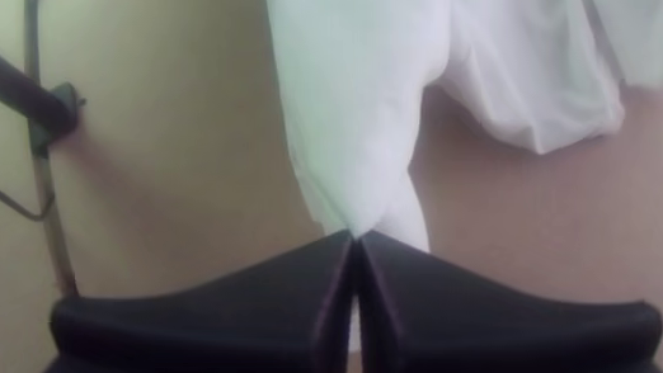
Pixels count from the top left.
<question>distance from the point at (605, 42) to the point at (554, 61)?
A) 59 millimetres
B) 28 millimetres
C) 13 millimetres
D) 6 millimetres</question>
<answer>A</answer>
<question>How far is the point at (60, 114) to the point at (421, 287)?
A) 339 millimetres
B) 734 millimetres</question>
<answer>A</answer>
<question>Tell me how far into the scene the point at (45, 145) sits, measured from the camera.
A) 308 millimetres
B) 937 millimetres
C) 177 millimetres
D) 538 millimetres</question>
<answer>A</answer>
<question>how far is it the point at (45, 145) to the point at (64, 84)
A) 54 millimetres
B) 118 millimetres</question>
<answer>A</answer>
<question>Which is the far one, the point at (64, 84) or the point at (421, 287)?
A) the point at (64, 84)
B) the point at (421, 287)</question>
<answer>A</answer>
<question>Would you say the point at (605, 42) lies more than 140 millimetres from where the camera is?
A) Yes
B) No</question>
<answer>A</answer>
